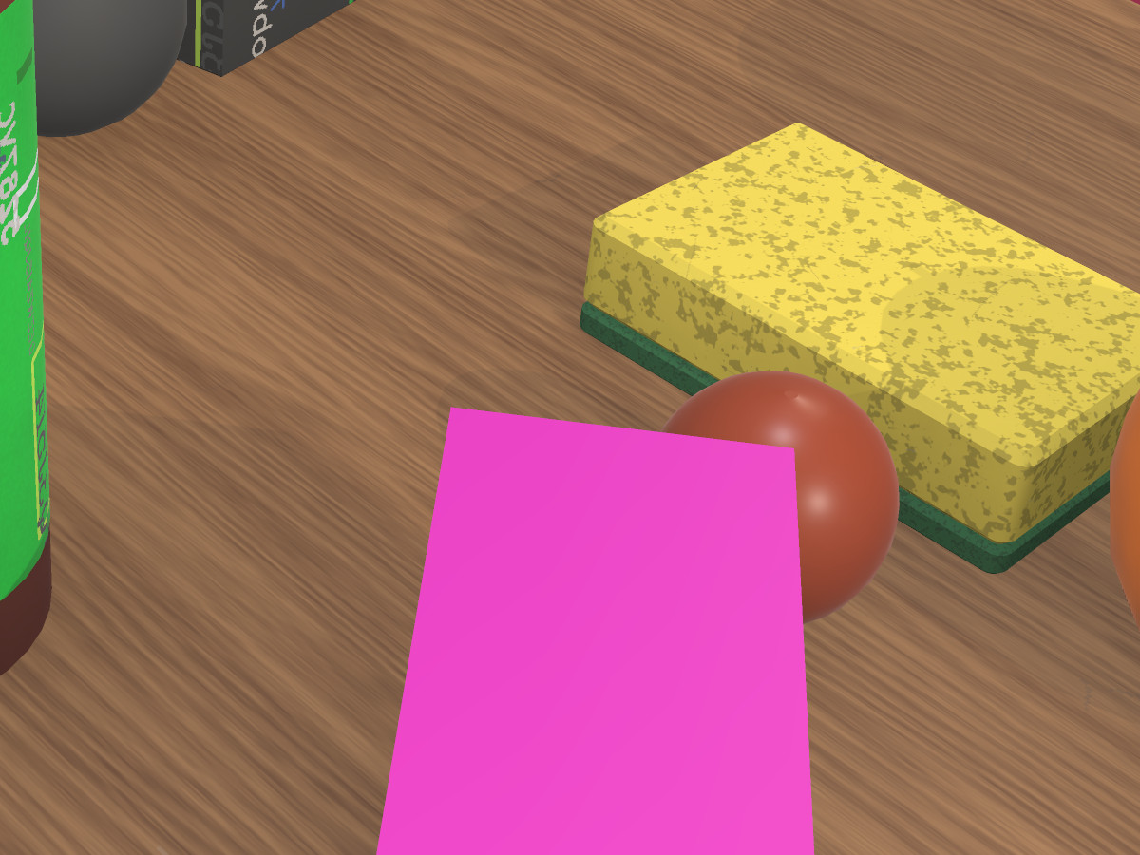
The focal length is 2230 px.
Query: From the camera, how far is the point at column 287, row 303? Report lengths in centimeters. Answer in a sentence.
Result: It's roughly 44 cm from the lens.
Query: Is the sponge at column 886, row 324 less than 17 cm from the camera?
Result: No
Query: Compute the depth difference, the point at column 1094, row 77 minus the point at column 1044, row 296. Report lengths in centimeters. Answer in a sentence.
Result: I'd say 14 cm.
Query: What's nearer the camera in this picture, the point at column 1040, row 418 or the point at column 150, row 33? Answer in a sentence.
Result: That's the point at column 1040, row 418.
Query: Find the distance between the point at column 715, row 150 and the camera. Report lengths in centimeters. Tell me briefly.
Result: Looks like 51 cm.
